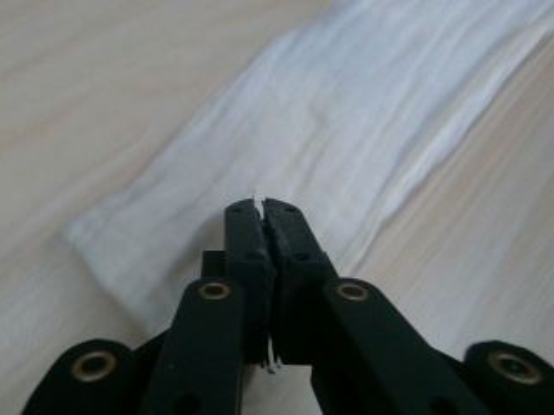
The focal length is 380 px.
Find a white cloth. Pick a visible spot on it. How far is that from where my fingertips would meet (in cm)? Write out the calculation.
Where the fingertips would meet: at (258, 232), depth ≈ 11.4 cm
White cloth: at (347, 109), depth ≈ 15.5 cm
Ahead = object depth - fingertip depth = 15.5 - 11.4 = 4.1 cm
Right of the fingertips ≈ 4.0 cm
Down from the fingertips ≈ -4.8 cm
Distance = sqrt(ahead^2 + right^2 + down^2) = sqrt(4.1^2 + 4.0^2 + (-4.8)^2) = 7.5 cm
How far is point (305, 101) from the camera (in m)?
0.155
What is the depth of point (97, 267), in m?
0.118
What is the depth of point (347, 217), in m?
0.134
